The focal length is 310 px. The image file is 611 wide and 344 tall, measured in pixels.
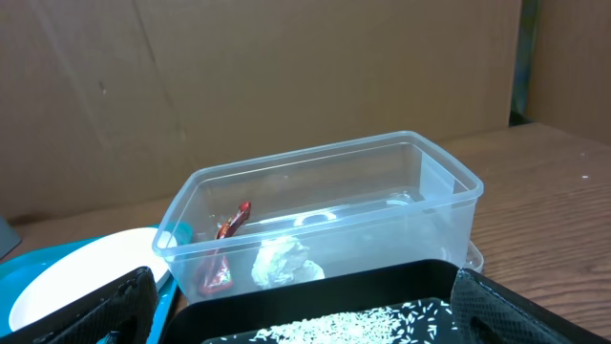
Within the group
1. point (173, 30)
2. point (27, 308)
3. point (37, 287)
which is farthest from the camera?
point (173, 30)

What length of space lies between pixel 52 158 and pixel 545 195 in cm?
81.9

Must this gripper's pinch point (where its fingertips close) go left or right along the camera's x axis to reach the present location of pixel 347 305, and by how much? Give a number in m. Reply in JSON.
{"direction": "right", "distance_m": 0.044}

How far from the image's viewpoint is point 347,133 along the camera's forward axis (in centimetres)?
62.4

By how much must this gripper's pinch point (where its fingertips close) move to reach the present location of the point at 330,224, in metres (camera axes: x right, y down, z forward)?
(0.025, 0.013, 0.184)

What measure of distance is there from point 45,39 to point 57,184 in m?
0.27

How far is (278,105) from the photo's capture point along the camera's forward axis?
1.915 feet

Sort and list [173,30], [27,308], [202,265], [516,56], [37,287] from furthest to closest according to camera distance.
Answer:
[516,56], [173,30], [37,287], [27,308], [202,265]

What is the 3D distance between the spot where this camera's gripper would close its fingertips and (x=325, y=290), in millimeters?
215

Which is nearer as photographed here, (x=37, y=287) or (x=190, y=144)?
(x=37, y=287)

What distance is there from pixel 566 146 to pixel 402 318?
1.582 feet

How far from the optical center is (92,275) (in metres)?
0.42

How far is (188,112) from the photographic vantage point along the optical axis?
570mm

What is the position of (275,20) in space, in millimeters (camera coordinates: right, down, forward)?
(-46, -254, 521)

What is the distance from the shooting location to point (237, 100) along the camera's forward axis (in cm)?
57.1

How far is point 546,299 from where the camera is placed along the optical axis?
0.28 m

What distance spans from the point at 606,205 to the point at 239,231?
0.48 m

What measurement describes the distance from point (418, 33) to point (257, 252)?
49.2 centimetres

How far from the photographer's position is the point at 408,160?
43.7 cm

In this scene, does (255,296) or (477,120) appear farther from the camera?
(477,120)

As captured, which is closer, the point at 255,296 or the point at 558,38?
the point at 255,296

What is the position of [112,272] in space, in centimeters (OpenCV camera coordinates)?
(-25.8, 13.8, 41.6)

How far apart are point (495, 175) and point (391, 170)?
0.18 m

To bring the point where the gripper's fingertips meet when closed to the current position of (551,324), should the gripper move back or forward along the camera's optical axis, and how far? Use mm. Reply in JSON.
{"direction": "back", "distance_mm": 34}

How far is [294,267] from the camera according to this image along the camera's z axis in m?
0.30

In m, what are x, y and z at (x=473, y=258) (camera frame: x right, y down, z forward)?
(0.182, 0.093, 0.328)

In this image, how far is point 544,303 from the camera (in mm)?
278
